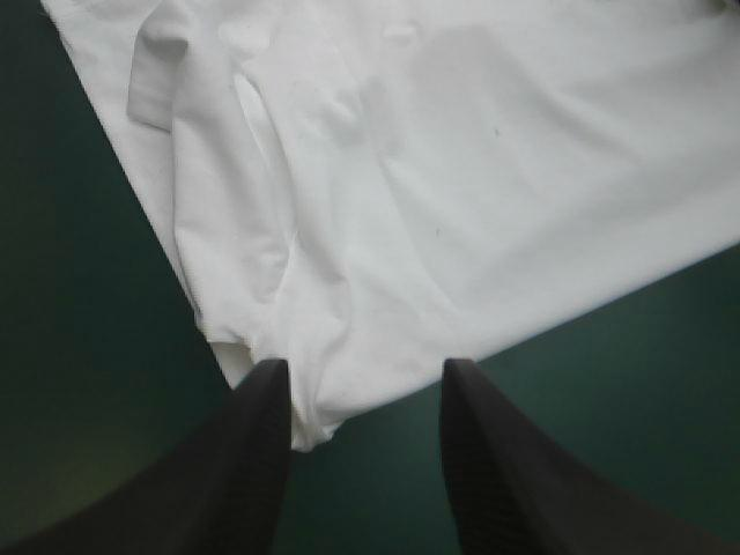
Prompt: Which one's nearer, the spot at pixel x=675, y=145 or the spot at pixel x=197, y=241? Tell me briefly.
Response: That's the spot at pixel x=197, y=241.

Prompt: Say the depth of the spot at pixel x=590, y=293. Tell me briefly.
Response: Roughly 0.347 metres from the viewpoint.

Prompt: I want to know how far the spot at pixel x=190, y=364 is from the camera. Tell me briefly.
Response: It's about 0.325 metres away.

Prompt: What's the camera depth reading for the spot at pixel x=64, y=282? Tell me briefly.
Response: I'd say 0.329 metres.

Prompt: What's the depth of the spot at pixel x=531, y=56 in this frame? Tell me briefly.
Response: It's roughly 0.372 metres from the lens.

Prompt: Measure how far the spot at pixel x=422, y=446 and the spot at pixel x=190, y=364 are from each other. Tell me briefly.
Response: About 0.140 metres.

